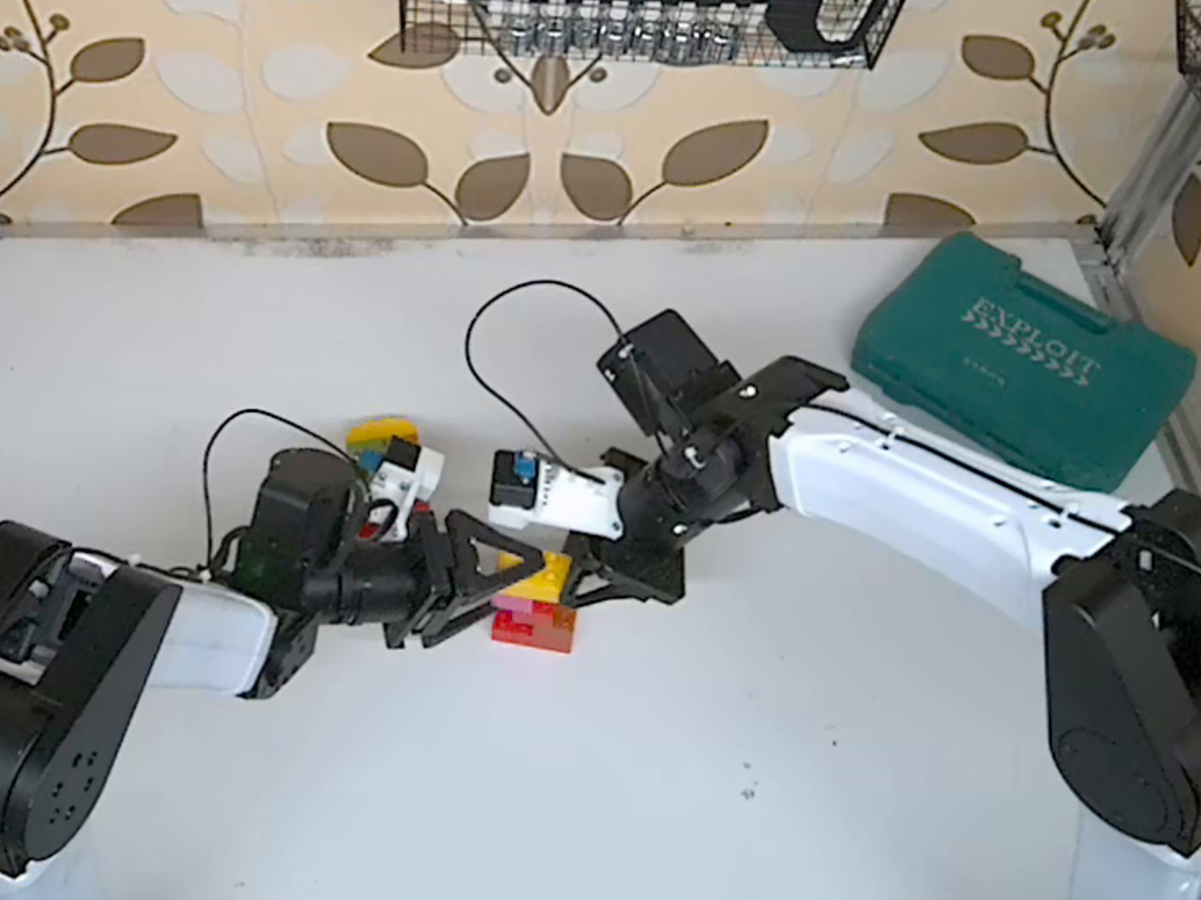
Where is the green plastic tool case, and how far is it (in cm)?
(964, 337), 108.4 cm
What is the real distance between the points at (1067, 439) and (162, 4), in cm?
87.2
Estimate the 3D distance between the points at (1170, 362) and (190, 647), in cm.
88.7
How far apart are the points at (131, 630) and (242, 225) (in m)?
0.783
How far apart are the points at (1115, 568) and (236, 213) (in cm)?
92.9
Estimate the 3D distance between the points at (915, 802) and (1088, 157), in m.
0.671
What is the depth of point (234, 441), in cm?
83.6
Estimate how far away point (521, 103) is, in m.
1.143
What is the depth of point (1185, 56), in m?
0.899
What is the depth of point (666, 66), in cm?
112.9
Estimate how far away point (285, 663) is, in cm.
74.0
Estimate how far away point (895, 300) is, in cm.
111.3
